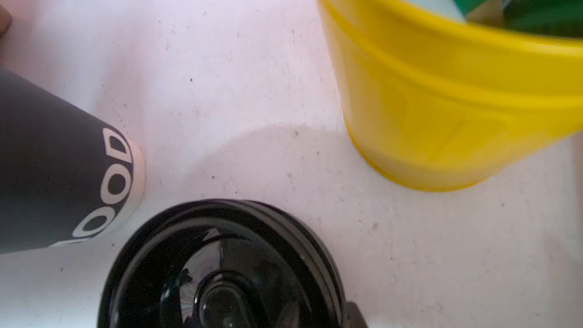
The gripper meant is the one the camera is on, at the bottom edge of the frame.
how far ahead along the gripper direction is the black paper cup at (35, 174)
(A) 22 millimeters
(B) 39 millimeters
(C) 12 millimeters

(B)

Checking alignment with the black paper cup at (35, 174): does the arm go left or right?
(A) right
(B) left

(B)

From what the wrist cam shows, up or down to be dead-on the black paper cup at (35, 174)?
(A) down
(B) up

(B)

